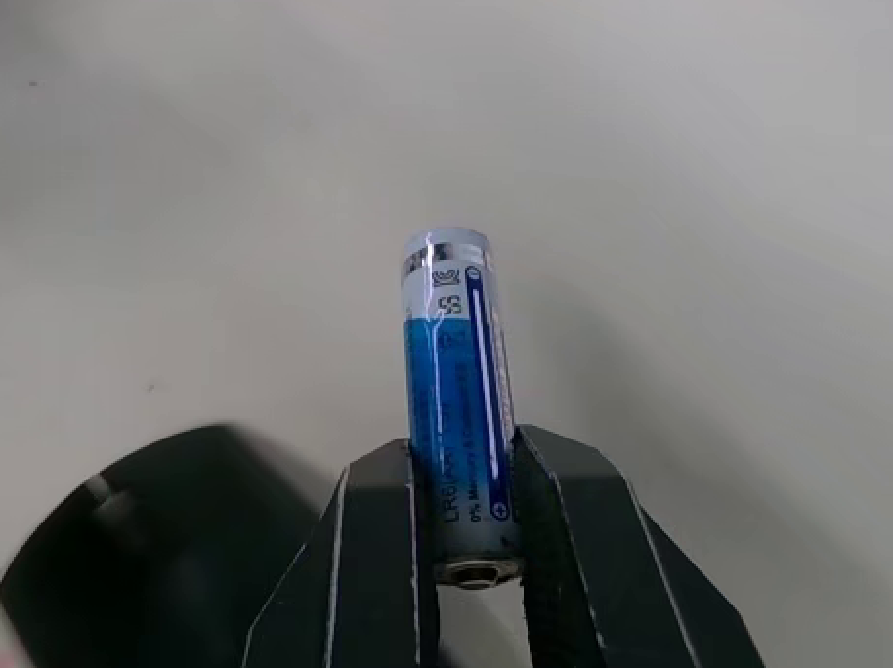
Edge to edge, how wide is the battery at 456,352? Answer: Close to 1.3 cm.
